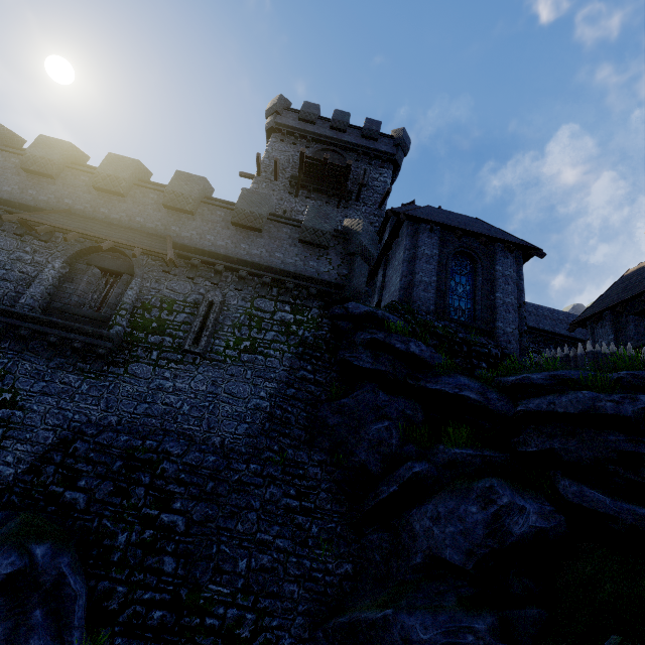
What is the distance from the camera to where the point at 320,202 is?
23000 millimetres

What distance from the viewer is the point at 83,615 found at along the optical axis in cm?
780

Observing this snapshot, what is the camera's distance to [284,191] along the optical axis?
22922mm

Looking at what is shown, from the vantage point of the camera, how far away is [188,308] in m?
12.8

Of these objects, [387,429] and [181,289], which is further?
[181,289]

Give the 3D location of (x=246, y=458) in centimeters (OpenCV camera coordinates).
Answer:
(-257, 458, 1091)

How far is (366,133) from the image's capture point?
2527cm

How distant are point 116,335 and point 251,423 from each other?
18.9 feet

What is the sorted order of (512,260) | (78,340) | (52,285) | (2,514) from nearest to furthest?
(2,514) → (78,340) → (52,285) → (512,260)

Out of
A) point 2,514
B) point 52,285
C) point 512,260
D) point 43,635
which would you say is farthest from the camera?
point 512,260

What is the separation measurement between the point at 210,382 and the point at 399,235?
11.8m

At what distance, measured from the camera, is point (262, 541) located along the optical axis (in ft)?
31.6

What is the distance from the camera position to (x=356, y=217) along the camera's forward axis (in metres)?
22.9

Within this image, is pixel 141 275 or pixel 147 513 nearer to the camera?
pixel 147 513

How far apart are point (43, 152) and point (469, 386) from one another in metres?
19.2

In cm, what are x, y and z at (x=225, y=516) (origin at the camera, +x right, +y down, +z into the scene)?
(-297, 592, 984)

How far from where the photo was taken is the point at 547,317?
2942 centimetres

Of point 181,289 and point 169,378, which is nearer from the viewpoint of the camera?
point 169,378

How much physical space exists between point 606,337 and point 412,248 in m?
11.6

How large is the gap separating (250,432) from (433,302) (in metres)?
9.14

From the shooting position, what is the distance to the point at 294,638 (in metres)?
8.62

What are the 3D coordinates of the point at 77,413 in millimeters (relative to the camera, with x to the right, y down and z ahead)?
(-8222, 3056, 10805)

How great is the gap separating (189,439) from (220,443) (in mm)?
1016
